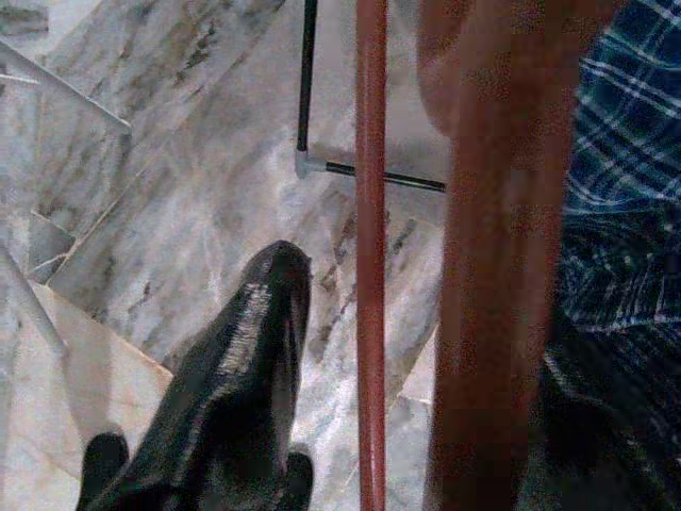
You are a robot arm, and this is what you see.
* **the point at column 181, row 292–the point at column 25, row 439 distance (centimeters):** 32.6
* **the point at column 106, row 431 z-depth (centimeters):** 68.9
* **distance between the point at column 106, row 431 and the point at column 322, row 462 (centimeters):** 35.0
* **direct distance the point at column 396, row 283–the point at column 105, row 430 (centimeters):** 53.1
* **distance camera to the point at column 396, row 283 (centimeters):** 74.9
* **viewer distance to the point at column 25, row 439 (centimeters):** 68.1
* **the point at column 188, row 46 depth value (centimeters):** 82.7
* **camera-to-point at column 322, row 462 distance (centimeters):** 68.7
